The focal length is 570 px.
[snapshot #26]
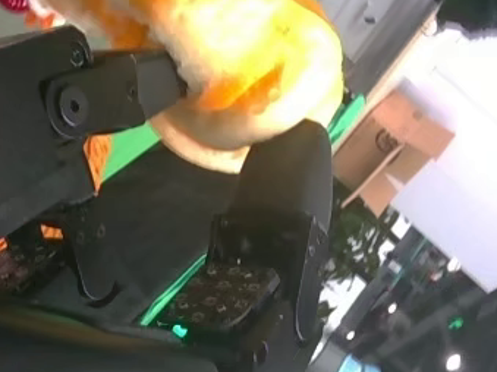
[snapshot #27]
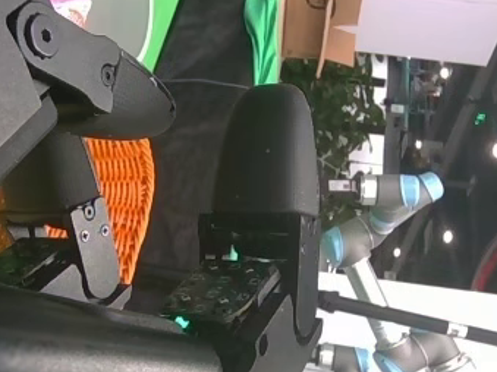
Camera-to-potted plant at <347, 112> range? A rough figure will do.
5.2m
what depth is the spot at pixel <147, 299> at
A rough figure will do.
0.9m
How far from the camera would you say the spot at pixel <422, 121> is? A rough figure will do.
6.2m
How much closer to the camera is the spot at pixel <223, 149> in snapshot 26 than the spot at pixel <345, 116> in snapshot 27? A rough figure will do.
5.0m
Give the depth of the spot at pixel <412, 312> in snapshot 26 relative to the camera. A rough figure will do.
6.1m
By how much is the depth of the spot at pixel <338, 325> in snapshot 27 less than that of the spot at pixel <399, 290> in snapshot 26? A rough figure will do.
3.9m
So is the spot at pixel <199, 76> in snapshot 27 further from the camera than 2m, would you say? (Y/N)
N
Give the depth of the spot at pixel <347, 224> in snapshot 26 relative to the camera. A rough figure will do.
5.0m
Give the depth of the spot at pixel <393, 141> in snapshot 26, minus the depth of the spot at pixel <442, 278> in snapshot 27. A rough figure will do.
-4.0m
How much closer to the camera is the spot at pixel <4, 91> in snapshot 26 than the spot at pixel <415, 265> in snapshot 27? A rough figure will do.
6.5m
